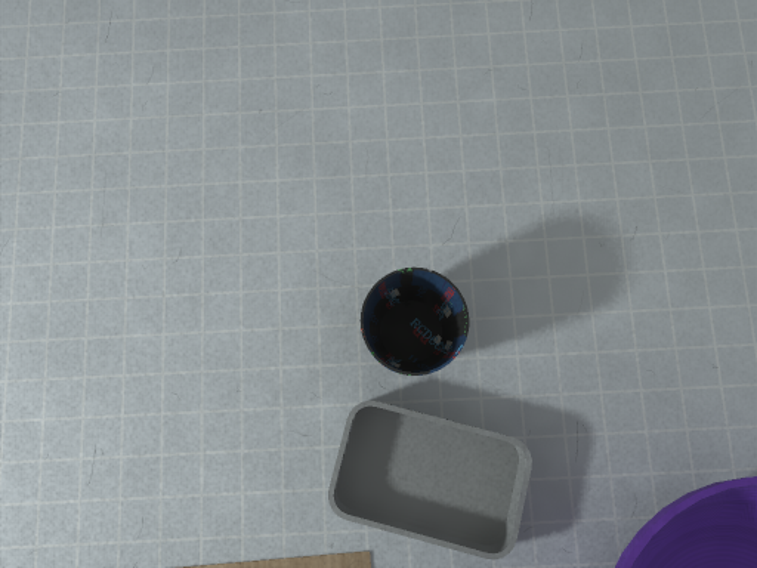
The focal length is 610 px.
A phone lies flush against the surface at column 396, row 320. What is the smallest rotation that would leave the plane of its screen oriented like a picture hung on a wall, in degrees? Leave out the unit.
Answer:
90
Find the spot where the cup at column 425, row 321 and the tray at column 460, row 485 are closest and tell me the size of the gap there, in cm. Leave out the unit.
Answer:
1.7
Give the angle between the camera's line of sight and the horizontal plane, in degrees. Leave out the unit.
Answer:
79
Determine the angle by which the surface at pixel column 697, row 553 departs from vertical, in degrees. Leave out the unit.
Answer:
82
